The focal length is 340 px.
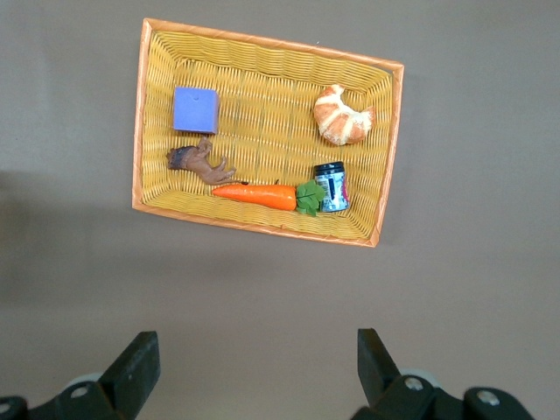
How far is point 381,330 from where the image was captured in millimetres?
617

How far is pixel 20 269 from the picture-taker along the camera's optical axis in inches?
22.97

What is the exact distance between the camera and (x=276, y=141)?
0.576 meters

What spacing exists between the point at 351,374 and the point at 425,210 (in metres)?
0.331

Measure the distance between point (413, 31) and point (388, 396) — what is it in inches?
23.99

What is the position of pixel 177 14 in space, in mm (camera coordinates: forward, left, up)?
(547, 171, 321)

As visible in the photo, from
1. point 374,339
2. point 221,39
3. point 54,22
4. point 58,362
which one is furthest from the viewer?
point 58,362

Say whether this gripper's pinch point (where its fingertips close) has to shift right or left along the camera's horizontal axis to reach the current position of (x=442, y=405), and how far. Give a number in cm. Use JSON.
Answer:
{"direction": "right", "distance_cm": 5.8}

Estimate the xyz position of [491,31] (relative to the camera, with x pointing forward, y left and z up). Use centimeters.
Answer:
(56.2, -35.1, 30.1)

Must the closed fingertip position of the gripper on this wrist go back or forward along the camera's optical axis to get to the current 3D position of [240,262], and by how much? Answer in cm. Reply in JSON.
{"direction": "forward", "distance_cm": 43.1}

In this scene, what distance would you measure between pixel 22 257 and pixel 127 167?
0.801ft

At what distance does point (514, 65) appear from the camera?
1.865 feet

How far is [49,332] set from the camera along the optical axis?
1.961 ft

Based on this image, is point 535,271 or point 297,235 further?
point 535,271

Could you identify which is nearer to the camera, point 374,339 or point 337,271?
point 374,339

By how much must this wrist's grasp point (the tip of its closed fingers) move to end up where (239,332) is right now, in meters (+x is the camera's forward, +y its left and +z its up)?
(0.445, 0.066, -0.158)

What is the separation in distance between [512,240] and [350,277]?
0.300 meters

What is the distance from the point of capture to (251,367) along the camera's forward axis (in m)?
0.618

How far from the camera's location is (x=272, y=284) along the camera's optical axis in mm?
601

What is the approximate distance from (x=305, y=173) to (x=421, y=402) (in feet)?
1.648

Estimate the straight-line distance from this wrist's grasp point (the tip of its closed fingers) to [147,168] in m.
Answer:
0.431

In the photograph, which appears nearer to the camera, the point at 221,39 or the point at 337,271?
the point at 221,39

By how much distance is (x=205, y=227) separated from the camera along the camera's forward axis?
586 millimetres

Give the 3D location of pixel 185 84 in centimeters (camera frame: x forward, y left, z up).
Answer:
(55.4, 15.8, 20.9)

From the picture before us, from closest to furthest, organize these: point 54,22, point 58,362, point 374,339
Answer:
point 374,339 → point 54,22 → point 58,362

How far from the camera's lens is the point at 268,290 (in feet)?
1.976

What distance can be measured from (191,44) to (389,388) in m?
0.538
